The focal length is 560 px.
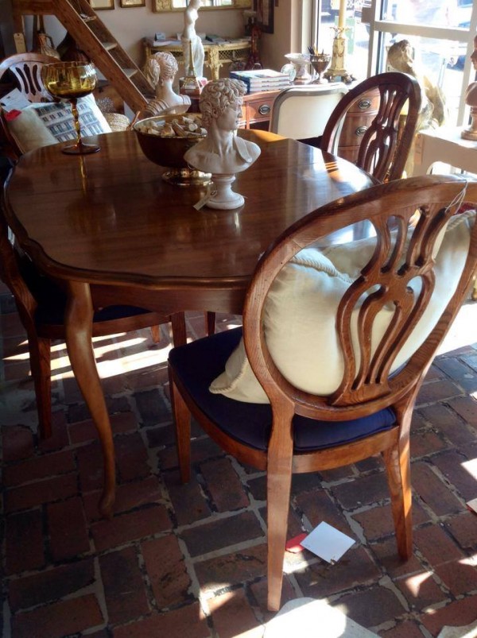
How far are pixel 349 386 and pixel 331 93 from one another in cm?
246

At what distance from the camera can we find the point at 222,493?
169 cm

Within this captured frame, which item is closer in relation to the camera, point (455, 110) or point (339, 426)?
point (339, 426)

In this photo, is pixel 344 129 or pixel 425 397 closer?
pixel 425 397

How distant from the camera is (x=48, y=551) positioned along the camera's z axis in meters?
1.52

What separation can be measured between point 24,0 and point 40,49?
0.39 m

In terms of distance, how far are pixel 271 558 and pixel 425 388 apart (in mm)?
1078

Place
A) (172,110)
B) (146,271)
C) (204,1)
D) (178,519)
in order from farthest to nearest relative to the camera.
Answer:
(204,1)
(172,110)
(178,519)
(146,271)

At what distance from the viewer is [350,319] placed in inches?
38.7

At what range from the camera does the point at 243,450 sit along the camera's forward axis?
1.20 meters

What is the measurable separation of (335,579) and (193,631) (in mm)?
370

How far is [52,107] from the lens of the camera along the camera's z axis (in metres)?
2.70

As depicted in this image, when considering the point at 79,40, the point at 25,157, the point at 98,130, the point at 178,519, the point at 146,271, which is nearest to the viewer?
the point at 146,271

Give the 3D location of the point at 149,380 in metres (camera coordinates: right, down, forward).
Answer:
(-0.35, 0.24, 2.21)

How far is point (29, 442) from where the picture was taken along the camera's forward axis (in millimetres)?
1897

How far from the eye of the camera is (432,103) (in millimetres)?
3037

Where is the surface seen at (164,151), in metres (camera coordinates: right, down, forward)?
(-0.21, -0.47, 1.58)

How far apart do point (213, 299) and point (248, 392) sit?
8.2 inches

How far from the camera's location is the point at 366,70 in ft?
13.0

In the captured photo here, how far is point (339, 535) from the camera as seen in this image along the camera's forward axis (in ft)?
5.05

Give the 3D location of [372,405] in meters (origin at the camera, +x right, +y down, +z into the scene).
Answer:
(0.28, 0.18, 1.17)

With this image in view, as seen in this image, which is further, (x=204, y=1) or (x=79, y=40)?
(x=204, y=1)

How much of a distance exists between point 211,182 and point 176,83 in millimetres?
4237
